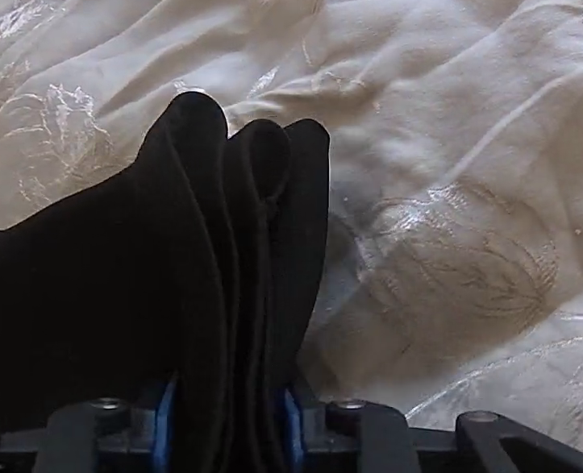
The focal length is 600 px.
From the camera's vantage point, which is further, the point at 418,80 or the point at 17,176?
the point at 17,176

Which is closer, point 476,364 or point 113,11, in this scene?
point 476,364

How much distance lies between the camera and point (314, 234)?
0.470ft

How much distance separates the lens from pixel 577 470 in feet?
0.239

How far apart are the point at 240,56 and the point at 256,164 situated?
0.294 feet

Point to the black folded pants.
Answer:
(83,300)

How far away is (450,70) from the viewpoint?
6.99 inches

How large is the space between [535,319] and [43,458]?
0.396 ft

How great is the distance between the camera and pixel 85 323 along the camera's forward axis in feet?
0.559

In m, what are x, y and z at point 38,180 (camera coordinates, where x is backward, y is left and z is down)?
(-0.239, 0.108, -0.024)

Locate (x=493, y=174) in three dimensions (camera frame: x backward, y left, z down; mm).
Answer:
(-161, -57, -17)

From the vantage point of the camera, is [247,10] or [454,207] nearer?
[454,207]

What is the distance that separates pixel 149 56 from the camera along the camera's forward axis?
0.778 feet

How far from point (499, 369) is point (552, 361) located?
0.014m

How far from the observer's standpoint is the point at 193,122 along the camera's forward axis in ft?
0.471

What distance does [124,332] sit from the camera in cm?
16.6

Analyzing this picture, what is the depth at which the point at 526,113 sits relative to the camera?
162 mm

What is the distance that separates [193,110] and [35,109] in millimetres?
146
